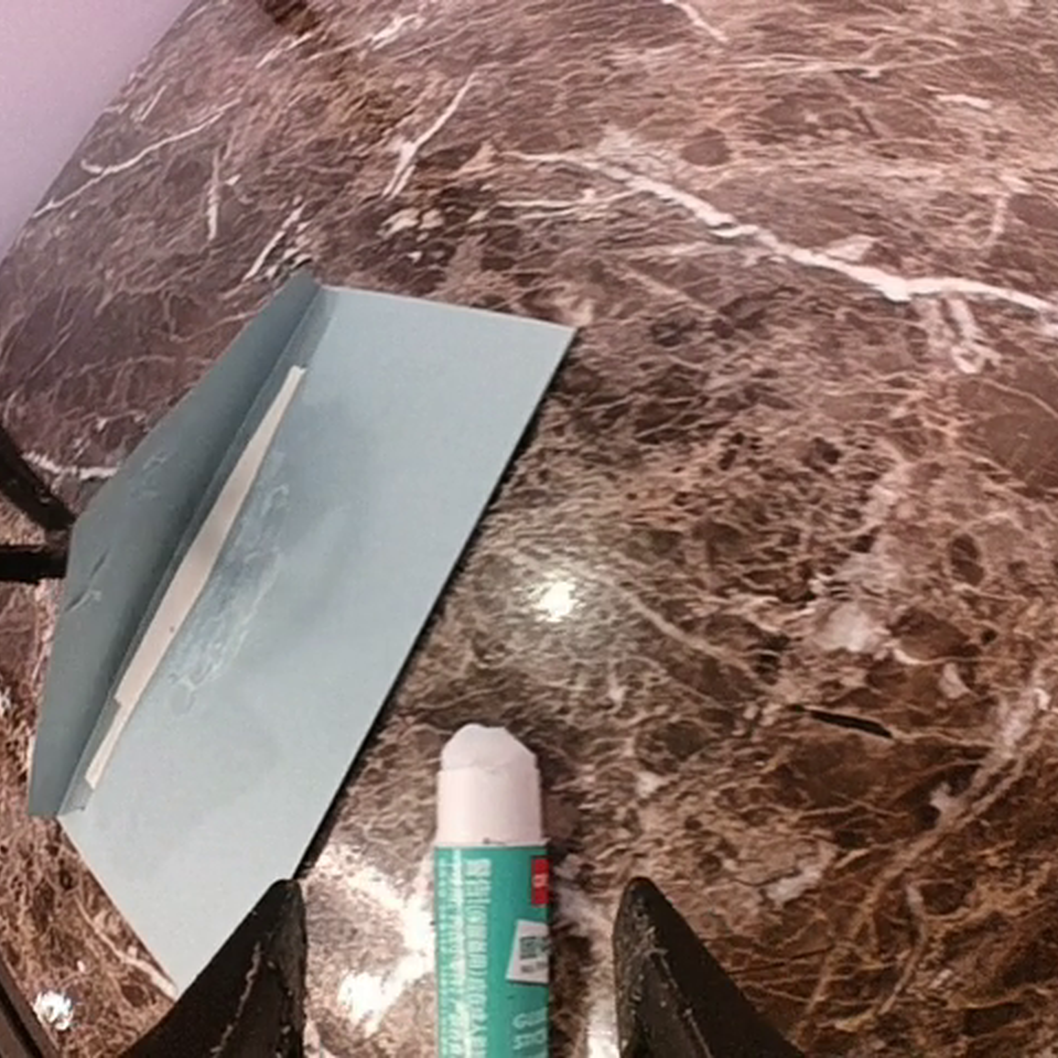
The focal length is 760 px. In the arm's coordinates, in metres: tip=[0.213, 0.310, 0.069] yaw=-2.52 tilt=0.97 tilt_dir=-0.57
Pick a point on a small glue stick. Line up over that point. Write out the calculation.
Small glue stick: pixel (490, 847)
Spot straight below the gripper: (605, 889)
Error right in the image: about -0.018 m
Error up in the image: about 0.009 m
Image right, in the arm's axes = (cos(yaw), sin(yaw)) = (cos(-2.52), sin(-2.52)) = (-0.813, -0.582)
Image up, in the arm's axes = (-sin(yaw), cos(yaw)) = (0.582, -0.813)
Move = error right * image right + error up * image up = -0.018 * (-0.813, -0.582) + 0.009 * (0.582, -0.813) = (0.020, 0.003) m
New position = tip + move = (0.213, 0.310) + (0.020, 0.003) = (0.233, 0.313) m
Length of the move = sqrt(0.020^2 + 0.003^2) = 0.02022 m
Lined up before the move (within 0.02 m)? 0.02022 >= 0.02, so no
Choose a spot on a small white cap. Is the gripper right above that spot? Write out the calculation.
Small white cap: pixel (490, 783)
Spot straight below the gripper: (605, 889)
Error right in the image: about -0.018 m
Error up in the image: about 0.023 m
Image right, in the arm's axes = (cos(yaw), sin(yaw)) = (cos(-2.52), sin(-2.52)) = (-0.813, -0.582)
Image up, in the arm's axes = (-sin(yaw), cos(yaw)) = (0.582, -0.813)
Move = error right * image right + error up * image up = -0.018 * (-0.813, -0.582) + 0.023 * (0.582, -0.813) = (0.028, -0.008) m
New position = tip + move = (0.213, 0.310) + (0.028, -0.008) = (0.241, 0.302) m
Length of the move = sqrt(0.028^2 + (-0.008)^2) = 0.029 m
Lined up (within 0.02 m)? 0.029 >= 0.02, so no
